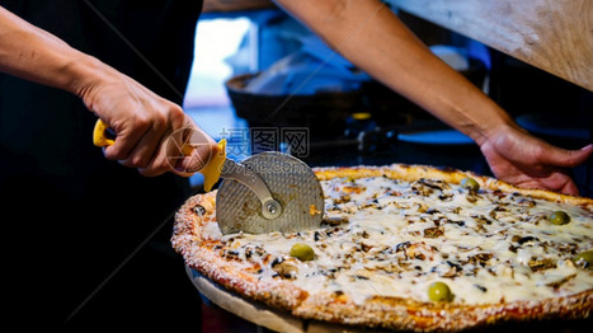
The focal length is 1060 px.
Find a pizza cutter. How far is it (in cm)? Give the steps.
Position in the image: (258, 190)
Endpoints: (93, 136), (321, 210)
Span in pixels = sqrt((321 - 93)^2 + (210 - 136)^2) = 240 px
Real span: about 23.4 cm
Distance from the camera = focal length * real span / span in pixels = 1060 * 23.4 / 240 = 103.3 cm
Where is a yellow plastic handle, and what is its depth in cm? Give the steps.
Position in the image: (186, 150)
Endpoints: (93, 131), (220, 167)
Span in pixels = sqrt((220 - 93)^2 + (167 - 131)^2) = 132 px
Real span: about 12.3 cm
Distance from the camera = focal length * real span / span in pixels = 1060 * 12.3 / 132 = 98.8 cm
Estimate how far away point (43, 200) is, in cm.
116.5
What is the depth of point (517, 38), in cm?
112.1
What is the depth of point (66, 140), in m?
1.165
